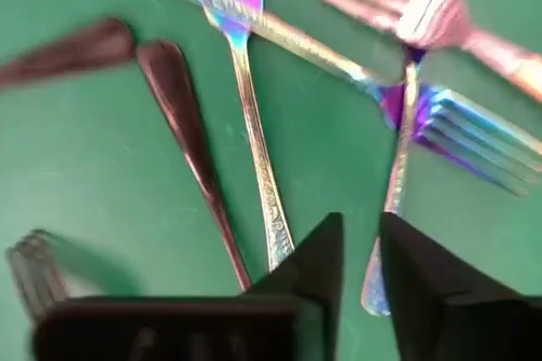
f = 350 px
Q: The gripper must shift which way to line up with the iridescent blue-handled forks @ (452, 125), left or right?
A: Right
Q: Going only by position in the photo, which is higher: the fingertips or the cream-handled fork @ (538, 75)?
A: The cream-handled fork @ (538, 75)
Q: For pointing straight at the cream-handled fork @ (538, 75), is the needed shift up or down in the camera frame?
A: Up
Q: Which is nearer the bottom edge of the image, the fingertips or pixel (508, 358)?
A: Pixel (508, 358)
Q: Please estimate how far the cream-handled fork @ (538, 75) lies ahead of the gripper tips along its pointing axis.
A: 5.7 centimetres
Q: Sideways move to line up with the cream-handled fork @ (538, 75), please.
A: 8.2 centimetres right
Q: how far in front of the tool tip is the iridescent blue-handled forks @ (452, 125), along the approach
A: 6.0 centimetres
